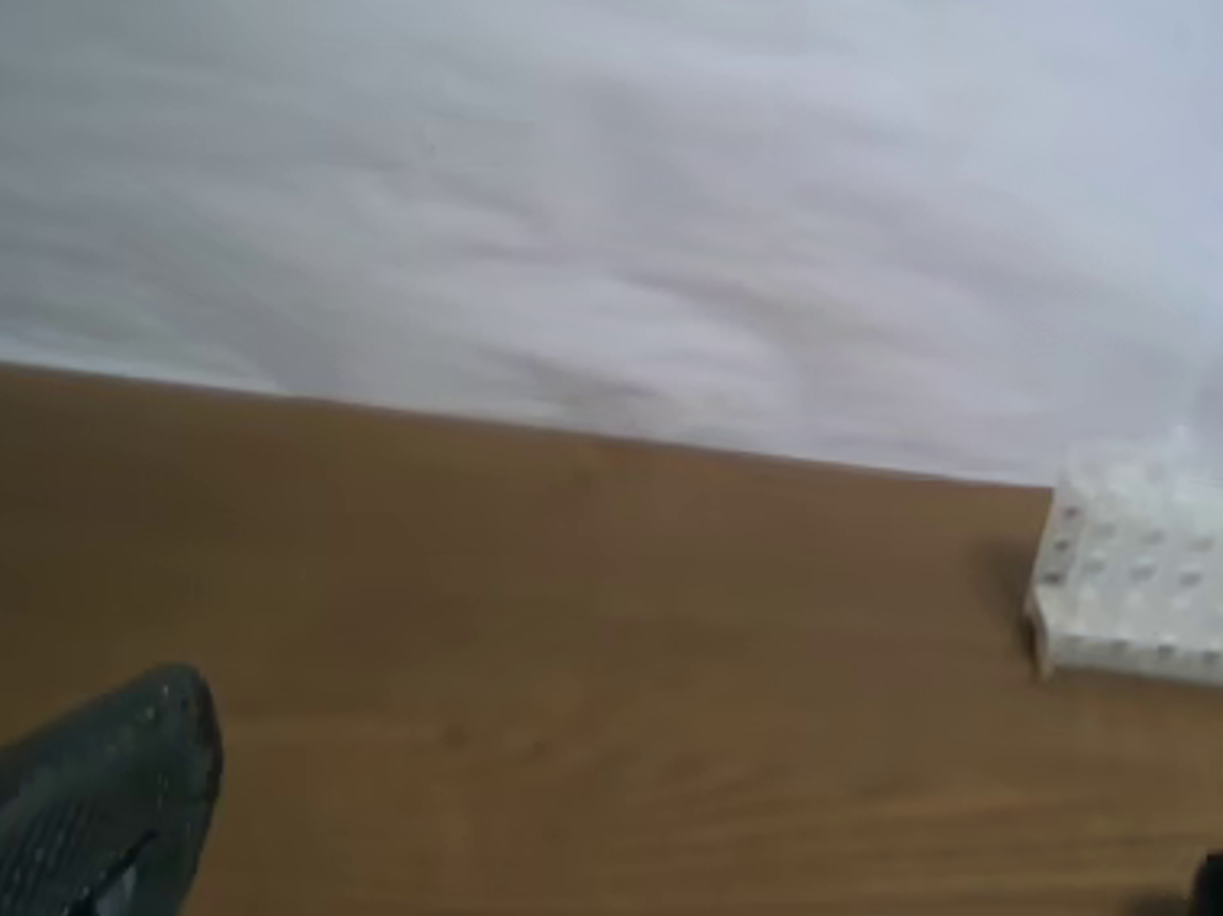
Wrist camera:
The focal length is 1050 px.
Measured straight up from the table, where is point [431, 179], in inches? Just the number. 5.9
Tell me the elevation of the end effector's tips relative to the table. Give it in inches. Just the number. 9.5
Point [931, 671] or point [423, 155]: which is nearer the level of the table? point [931, 671]
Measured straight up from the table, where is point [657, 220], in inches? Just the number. 5.6
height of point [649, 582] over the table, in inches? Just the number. 0.0
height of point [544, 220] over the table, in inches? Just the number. 5.3
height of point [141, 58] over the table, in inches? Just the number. 7.9
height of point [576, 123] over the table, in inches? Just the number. 7.6
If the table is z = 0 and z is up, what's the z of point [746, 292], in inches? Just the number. 4.1
